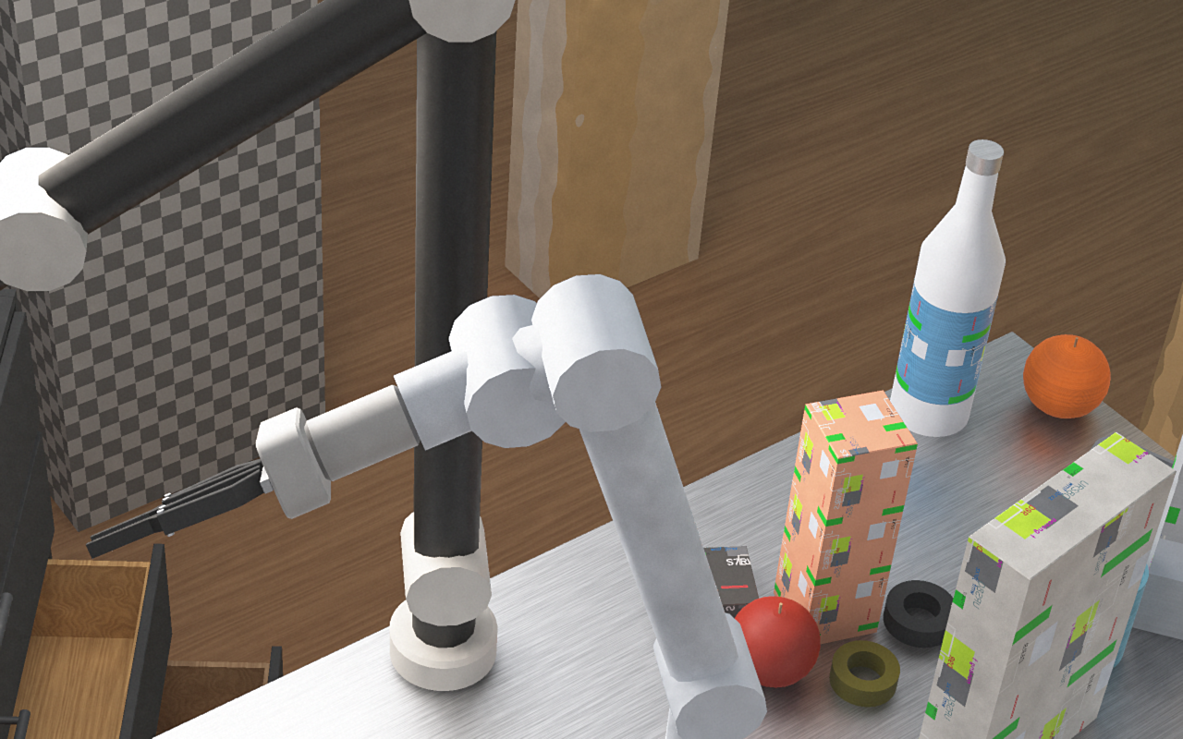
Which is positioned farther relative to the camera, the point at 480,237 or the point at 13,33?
the point at 13,33

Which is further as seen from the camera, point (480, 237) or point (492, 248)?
point (492, 248)

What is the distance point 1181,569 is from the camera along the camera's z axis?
6.043 feet

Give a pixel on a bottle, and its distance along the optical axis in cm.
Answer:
(952,305), 196.9 cm

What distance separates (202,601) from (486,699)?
1367mm

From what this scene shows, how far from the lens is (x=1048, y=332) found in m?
3.66

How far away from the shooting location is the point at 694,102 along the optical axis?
11.490ft

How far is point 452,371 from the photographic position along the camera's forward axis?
1403 mm

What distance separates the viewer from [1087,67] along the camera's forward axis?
4.29 metres

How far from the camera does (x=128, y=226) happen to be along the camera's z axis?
9.491 ft

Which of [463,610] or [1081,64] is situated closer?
[463,610]

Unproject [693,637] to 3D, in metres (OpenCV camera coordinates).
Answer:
(0.071, 0.188, 1.541)

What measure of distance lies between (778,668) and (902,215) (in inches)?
86.56

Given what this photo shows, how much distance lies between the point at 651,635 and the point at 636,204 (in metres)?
1.77

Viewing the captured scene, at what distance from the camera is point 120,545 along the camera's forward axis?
1.39m

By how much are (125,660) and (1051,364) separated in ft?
3.70

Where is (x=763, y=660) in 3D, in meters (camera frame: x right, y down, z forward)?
(0.139, 0.234, 1.778)

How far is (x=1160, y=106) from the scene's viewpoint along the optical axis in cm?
420.2
